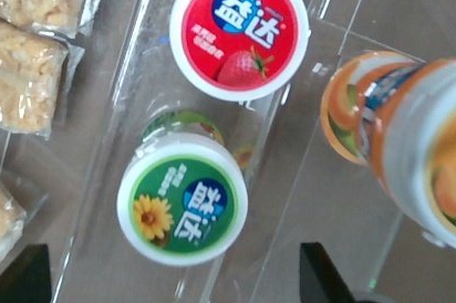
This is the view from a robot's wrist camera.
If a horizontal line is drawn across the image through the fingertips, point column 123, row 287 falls below it.
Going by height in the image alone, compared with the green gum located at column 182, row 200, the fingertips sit lower.
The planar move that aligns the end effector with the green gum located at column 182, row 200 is 0 millimeters to the right and 9 millimeters up.
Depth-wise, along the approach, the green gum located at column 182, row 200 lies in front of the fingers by 23 millimeters.
